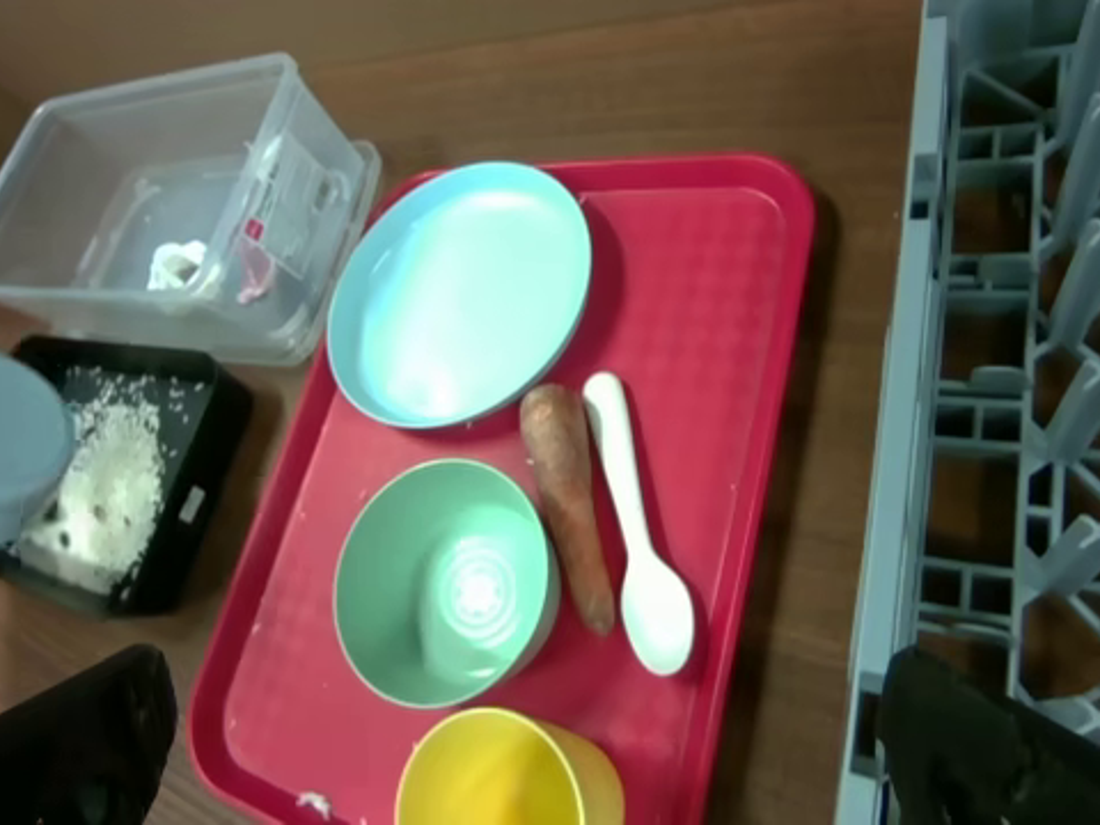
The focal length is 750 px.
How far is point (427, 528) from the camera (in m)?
0.404
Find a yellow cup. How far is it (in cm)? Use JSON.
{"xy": [500, 768], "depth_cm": 32.4}
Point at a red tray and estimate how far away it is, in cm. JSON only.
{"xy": [700, 218], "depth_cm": 42.3}
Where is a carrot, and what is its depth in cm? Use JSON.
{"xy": [551, 411], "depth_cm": 38.1}
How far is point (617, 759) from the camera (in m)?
0.336
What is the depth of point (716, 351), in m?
0.389
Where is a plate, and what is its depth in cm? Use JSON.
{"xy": [466, 278], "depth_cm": 47.9}
